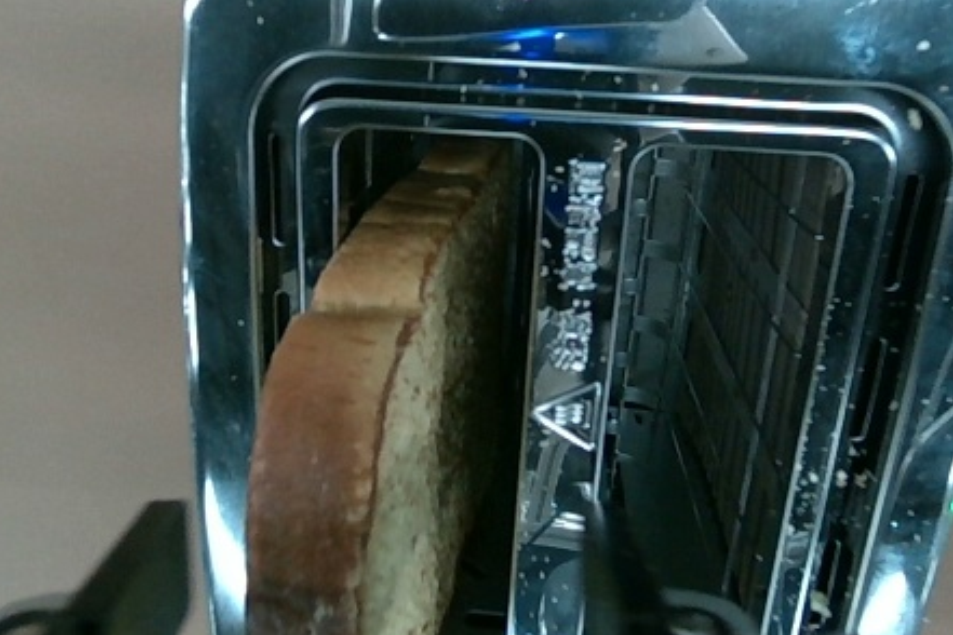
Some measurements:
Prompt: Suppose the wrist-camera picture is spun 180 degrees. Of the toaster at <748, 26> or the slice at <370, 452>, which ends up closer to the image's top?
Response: The slice

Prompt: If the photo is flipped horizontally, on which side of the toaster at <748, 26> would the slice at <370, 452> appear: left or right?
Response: Right

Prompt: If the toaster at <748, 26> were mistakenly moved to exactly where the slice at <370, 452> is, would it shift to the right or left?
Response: Left

